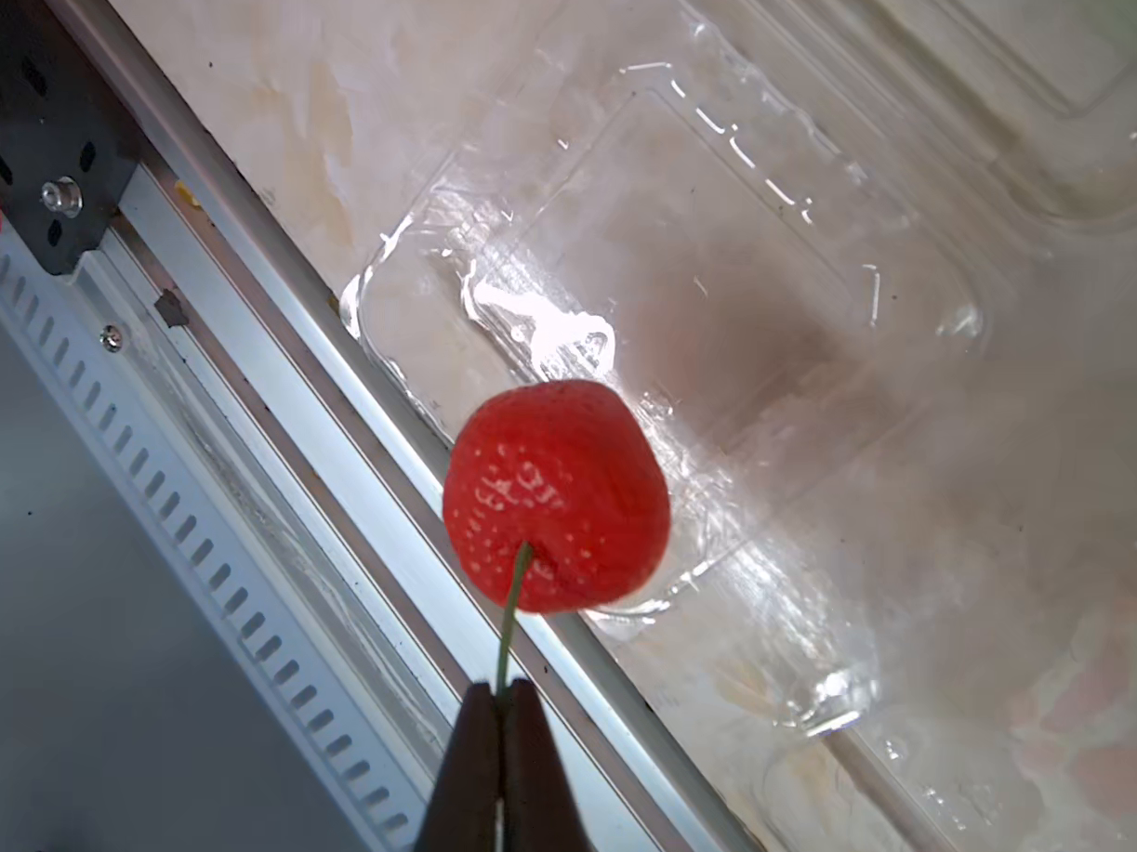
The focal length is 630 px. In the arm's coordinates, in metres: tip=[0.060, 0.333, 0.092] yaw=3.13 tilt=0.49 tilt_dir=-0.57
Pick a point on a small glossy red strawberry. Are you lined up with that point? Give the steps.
Small glossy red strawberry: at (510, 501)
Going straight down, the gripper lands at: (616, 511)
Offset right in the image ≈ -0.004 m
Offset up in the image ≈ 0.028 m
Image right, in the arm's axes = (cos(yaw), sin(yaw)) = (cos(3.13), sin(3.13)) = (-1.000, 0.012)
Image up, in the arm's axes = (-sin(yaw), cos(yaw)) = (-0.012, -1.000)
Move = offset right * image right + offset up * image up = -0.004 * (-1.000, 0.012) + 0.028 * (-0.012, -1.000) = (0.004, -0.028) m
Goal = tip + move = (0.060, 0.333) + (0.004, -0.028) = (0.064, 0.305) m
Distance to move = sqrt(0.004^2 + (-0.028)^2) = 0.028 m
Lined up (within 0.02 m)? 0.028 >= 0.02, so no
